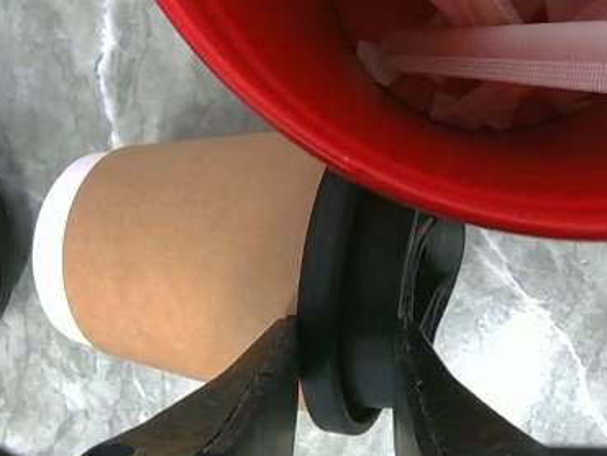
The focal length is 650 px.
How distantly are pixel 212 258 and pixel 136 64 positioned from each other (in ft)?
0.322

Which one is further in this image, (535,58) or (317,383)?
(317,383)

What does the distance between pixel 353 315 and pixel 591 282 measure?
0.363 ft

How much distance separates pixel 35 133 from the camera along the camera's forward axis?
24.4 centimetres

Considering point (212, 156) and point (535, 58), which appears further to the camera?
point (212, 156)

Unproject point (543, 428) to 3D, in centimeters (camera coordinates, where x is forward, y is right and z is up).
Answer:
(22.6, 8.8, -7.4)

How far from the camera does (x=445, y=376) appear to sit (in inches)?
4.18

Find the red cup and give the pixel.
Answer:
(324, 50)

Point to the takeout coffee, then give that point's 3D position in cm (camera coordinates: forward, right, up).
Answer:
(184, 263), at (16.7, -3.0, -0.9)

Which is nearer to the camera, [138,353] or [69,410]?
[138,353]

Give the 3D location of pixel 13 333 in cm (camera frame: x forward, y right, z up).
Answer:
(26.5, -11.4, -4.2)

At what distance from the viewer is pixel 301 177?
0.160 metres

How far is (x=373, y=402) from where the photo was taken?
152 millimetres

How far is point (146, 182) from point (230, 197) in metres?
0.029

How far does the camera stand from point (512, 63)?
11.1 cm

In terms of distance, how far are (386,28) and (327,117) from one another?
6.2 centimetres

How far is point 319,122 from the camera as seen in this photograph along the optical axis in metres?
0.091

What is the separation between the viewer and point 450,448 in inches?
3.01

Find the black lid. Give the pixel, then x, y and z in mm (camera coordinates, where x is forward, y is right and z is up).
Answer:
[348, 312], at (144, 10, -19)

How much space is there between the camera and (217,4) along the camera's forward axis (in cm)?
9.4
